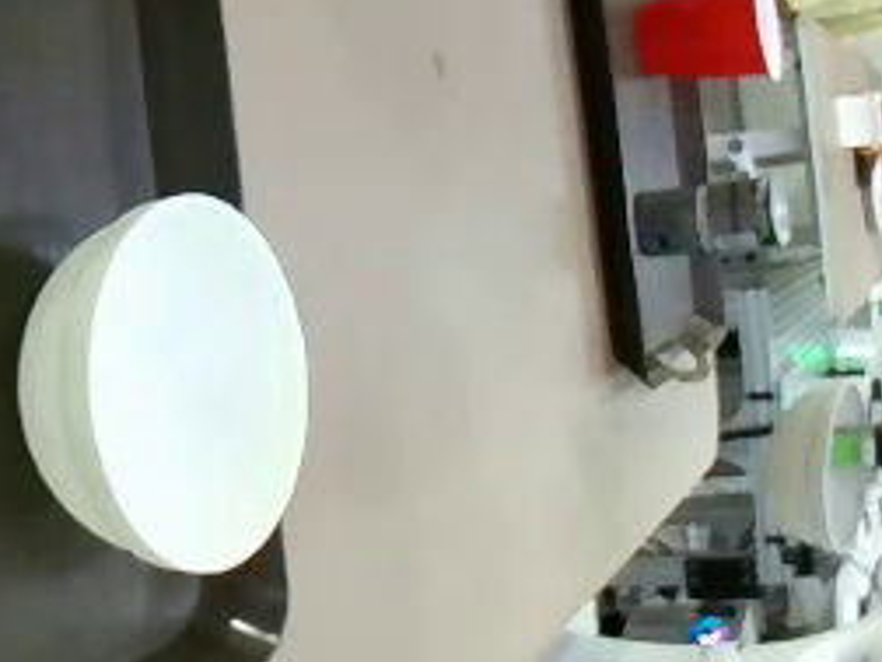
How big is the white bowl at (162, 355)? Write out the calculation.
True span ≈ 10.5 cm
Edges: (162, 201), (162, 565)
Span in the image = 565 − 201 = 364 px
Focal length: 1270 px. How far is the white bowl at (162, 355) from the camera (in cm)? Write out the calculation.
Depth = focal length × true span / span in the image = 1270 × 10.5 / 364 = 36.6 cm
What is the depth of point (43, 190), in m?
0.412
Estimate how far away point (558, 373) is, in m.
0.798
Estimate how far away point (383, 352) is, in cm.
59.6
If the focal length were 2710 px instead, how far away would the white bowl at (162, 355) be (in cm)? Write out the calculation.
Depth = focal length × true span / span in the image = 2710 × 10.5 / 364 = 78.2 cm
